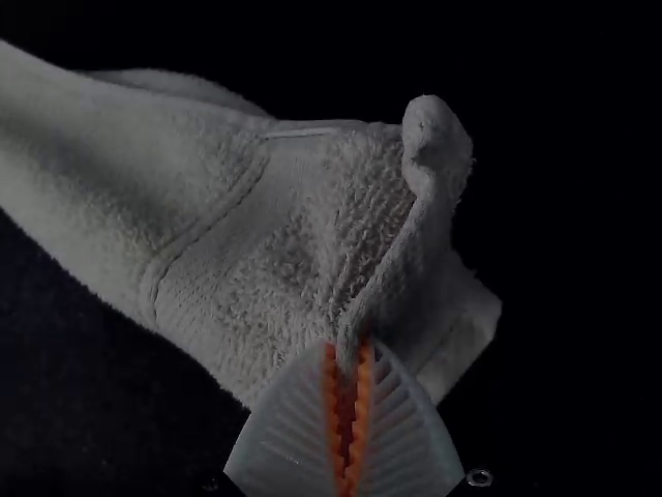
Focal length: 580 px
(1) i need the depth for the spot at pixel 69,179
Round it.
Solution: ~0.17 m
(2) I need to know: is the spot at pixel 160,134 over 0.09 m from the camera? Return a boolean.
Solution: true
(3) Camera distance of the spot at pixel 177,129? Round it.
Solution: ~0.17 m
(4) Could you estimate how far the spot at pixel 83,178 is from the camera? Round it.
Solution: ~0.17 m
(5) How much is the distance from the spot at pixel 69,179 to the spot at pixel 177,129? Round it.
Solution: ~0.04 m
